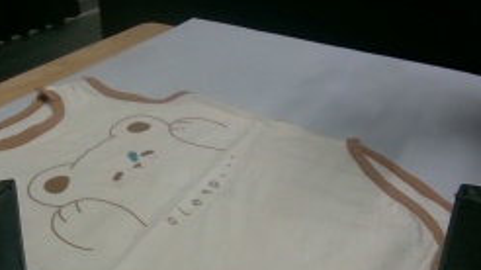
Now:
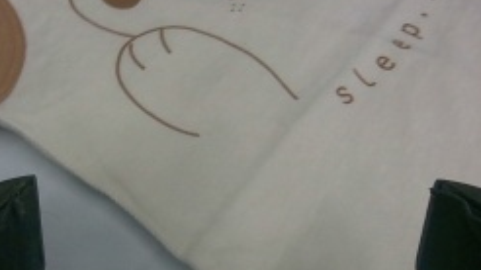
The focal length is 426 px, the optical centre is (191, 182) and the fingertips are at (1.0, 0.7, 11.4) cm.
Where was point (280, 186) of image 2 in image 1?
[132, 267]
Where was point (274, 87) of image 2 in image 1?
[134, 221]
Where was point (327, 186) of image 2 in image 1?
[156, 265]
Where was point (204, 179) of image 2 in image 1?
[93, 268]
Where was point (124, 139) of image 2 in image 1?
[53, 255]
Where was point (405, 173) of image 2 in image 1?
[200, 254]
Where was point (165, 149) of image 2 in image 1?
[74, 257]
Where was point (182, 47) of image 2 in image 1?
[87, 209]
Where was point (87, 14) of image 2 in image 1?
[36, 198]
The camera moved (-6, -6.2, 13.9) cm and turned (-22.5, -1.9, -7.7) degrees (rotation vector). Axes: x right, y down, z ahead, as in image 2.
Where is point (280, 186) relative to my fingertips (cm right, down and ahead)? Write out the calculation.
Match in image 1: (132, 267)
Lens distortion: small
Corrected for the turn = (132, 267) rotated by (22.5, 1.9, 7.7) degrees = (147, 90)
Disparity in x = 147 - 280 = -133 px
Pixels from centre = 147 - 191 = -44 px
Depth = (focal length · move right - pixels from centre · move ahead) / disparity = (426 · (-6) - (-44) · 13.9) / (-133) = (-2556 - (-611.6)) / (-133) = -1944.4 / (-133) = 14.6 cm
Right of the camera = (x - centre x) · depth / focal length = (280 - 191) · 14.6 / 426 = 3.1 cm
Down from the camera = (y - centre y) · depth / focal length = (186 - 182) · 14.6 / 426 = 0.1 cm
From the fingertips = (right, down, depth) - fingertips = (3.1, 0.1, 14.6) - (1.0, 0.7, 11.4) = (2.1, -0.6, 3.2) cm
If I closed now, would that point be between the fingertips? no
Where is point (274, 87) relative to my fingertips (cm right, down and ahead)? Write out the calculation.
Match in image 1: (134, 221)
Lens distortion: small
Corrected for the turn = (134, 221) rotated by (22.5, 1.9, 7.7) degrees = (153, 43)
Disparity in x = 153 - 274 = -121 px
Pixels from centre = 153 - 191 = -38 px
Depth = (focal length · move right - pixels from centre · move ahead) / disparity = (426 · (-6) - (-38) · 13.9) / (-121) = (-2556 - (-528.2)) / (-121) = -2027.8 / (-121) = 16.8 cm
Right of the camera = (x - centre x) · depth / focal length = (274 - 191) · 16.8 / 426 = 3.3 cm
Down from the camera = (y - centre y) · depth / focal length = (87 - 182) · 16.8 / 426 = -3.7 cm
From the fingertips = (right, down, depth) - fingertips = (3.3, -3.7, 16.8) - (1.0, 0.7, 11.4) = (2.3, -4.4, 5.4) cm
If I closed now, would that point be between the fingertips? no
